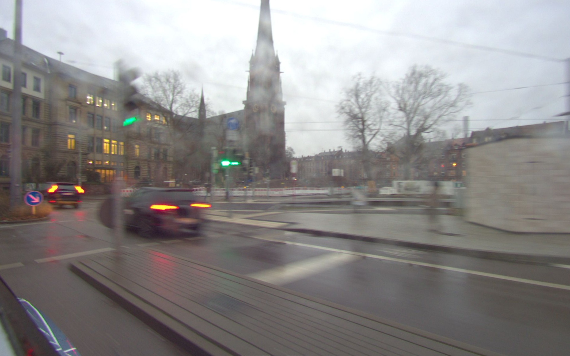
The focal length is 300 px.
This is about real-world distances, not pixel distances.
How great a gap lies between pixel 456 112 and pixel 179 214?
51.1m

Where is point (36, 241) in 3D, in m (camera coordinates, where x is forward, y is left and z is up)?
(7.92, 6.51, -1.67)

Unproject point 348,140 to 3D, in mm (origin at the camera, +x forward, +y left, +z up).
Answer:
(52015, -11883, 6248)

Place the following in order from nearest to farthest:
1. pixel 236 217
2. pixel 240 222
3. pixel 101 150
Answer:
pixel 240 222 → pixel 236 217 → pixel 101 150

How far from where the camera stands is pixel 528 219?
8.68 metres

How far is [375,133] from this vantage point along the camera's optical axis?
5202 cm

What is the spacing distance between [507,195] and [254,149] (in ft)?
177

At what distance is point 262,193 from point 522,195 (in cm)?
3212

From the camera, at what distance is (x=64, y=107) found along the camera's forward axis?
50.4 m

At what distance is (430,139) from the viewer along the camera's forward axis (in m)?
48.7

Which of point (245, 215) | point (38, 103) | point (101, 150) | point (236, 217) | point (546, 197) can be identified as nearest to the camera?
point (546, 197)

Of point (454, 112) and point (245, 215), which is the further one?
point (454, 112)

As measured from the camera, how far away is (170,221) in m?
7.21

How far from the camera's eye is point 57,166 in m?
44.0

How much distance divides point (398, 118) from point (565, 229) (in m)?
48.6

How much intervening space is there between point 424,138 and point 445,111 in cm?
638

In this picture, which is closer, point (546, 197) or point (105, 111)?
point (546, 197)

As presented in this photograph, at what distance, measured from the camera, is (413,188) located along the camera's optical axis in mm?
34060

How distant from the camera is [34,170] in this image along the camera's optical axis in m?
43.6

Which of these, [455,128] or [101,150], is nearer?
[455,128]

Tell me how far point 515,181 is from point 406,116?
44.9 meters

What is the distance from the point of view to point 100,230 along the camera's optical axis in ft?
32.6

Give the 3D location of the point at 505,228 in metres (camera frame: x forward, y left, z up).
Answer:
(9.12, -6.91, -1.55)
